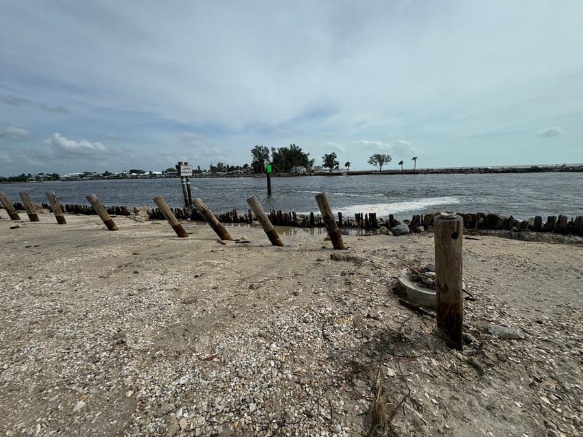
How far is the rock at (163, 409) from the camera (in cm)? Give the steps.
Edge pixels: (155, 415), (172, 404)
Actual span ≈ 21.3 cm
Span in the image = sqrt((172 - 155)^2 + (415 - 404)^2) = 20 px
Focal length ≈ 240 px
Distance from the camera = focal length * actual span / span in the image = 240 * 21.3 / 20 = 255.6 cm
